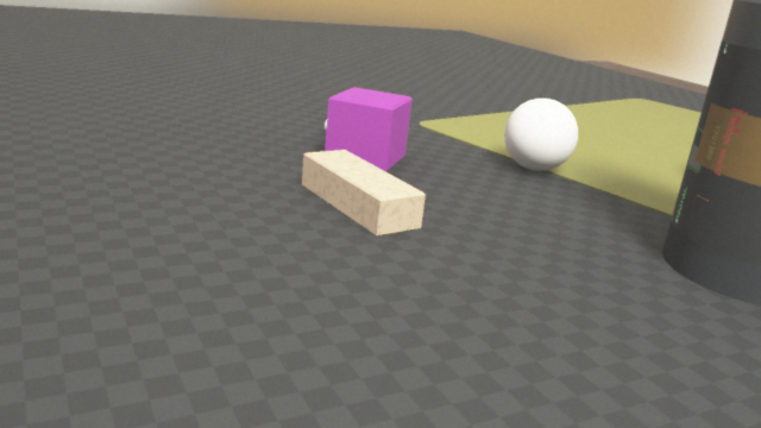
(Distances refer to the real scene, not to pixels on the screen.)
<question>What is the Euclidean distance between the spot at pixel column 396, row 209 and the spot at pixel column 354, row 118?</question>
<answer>Around 90 millimetres</answer>
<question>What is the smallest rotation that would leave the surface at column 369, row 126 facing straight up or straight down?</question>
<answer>Around 90°</answer>
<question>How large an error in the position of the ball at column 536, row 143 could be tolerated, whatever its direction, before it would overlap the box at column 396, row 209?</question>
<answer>Around 97 millimetres</answer>
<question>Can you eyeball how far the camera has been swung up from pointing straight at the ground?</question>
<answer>Around 69°</answer>
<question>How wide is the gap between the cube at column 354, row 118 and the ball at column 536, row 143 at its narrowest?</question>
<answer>Around 54 millimetres</answer>
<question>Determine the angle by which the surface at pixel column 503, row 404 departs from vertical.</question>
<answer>Around 90°</answer>
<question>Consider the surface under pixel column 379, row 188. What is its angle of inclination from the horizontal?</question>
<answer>Around 0°</answer>
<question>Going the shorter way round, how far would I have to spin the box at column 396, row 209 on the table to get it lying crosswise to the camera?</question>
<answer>Around 56°</answer>
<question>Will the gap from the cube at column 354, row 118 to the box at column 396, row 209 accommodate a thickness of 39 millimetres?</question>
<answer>No</answer>
